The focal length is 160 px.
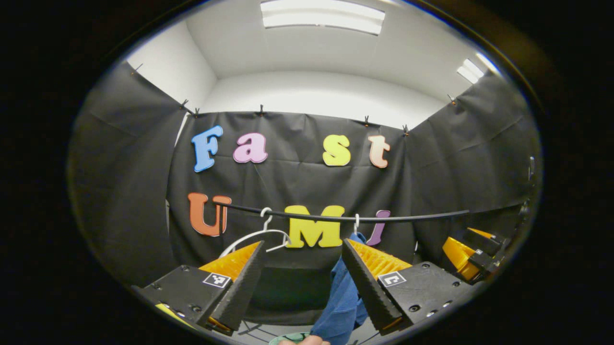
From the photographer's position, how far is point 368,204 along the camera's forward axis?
2.823 feet

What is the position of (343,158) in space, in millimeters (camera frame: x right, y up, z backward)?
(224, 119, -882)

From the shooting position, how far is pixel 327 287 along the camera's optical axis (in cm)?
76.0

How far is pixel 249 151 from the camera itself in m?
0.834

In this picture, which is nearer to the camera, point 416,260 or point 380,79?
point 416,260

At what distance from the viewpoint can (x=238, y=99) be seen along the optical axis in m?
1.477

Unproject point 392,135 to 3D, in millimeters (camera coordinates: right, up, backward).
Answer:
(617, 334, -938)

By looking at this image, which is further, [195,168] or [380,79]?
[380,79]

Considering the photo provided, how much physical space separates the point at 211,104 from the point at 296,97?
3.501 feet

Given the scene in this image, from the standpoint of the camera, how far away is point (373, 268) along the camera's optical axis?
3.32 inches

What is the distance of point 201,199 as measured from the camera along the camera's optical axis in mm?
737

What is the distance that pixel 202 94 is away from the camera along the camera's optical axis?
4.274 ft

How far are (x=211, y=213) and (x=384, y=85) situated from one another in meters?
2.518

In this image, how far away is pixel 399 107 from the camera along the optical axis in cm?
140.6

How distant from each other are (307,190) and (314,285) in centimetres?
71.1

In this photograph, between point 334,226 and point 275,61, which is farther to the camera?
point 275,61

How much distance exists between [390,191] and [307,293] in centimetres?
93.9

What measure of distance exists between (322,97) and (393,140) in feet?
3.496

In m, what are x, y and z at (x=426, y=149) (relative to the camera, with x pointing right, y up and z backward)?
(0.780, 0.201, -0.756)

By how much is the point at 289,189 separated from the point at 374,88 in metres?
1.908

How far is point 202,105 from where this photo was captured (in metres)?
1.390
